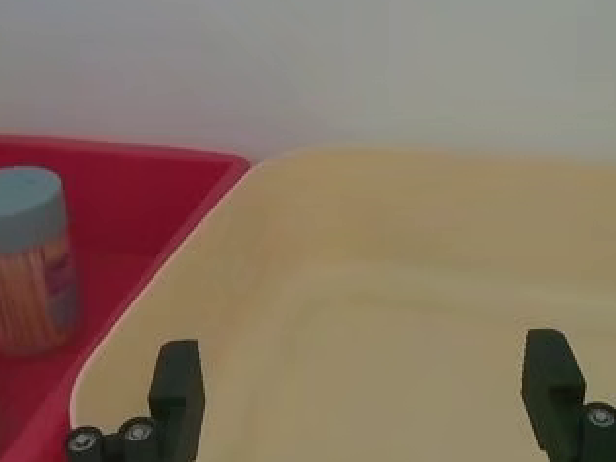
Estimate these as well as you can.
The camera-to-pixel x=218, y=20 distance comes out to 16 in.
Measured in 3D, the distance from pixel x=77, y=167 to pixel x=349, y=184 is 6 in.
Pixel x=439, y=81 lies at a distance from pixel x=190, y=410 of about 11 in.
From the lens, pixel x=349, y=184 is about 16 in away.
